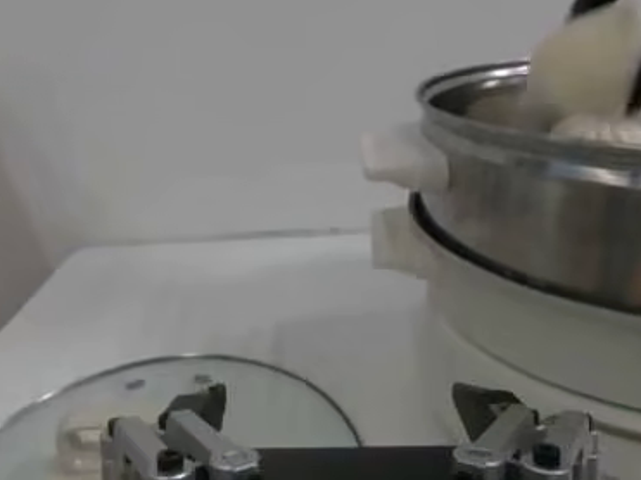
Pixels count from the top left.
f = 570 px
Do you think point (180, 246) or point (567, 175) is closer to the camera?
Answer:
point (567, 175)
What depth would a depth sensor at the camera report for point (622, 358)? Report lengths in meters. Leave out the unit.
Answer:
0.262
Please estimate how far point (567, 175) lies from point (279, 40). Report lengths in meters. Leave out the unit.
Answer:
0.450
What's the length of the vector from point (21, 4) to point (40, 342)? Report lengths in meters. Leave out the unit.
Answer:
0.364
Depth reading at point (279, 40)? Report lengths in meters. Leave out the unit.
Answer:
0.623
